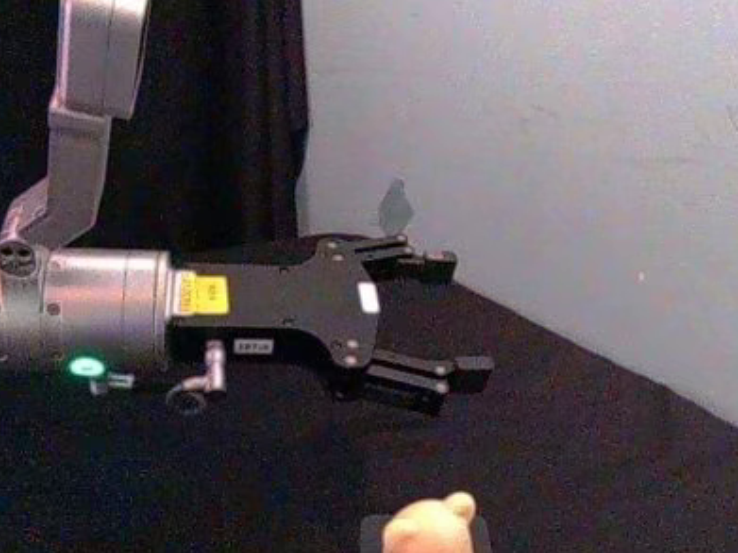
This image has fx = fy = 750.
Operator: What's the z-distance of the point at 706,453 from the camera in cm? Roughly is fine.
Robot: 47
Operator: What's the z-distance of the point at 63,350 from the camera in cm? Roughly is fine.
Robot: 32
Operator: What's the z-distance of the point at 261,129 from the camera in cm? Roughly is fine.
Robot: 96
Operator: What's the z-distance of the point at 536,333 from the camera in cm? Roughly is fine.
Robot: 64
Operator: What's the z-distance of the point at 261,38 from the camera in cm? Roughly is fine.
Robot: 92
Operator: What's the z-distance of the point at 133,83 from the camera in cm? Roughly is fine.
Robot: 25
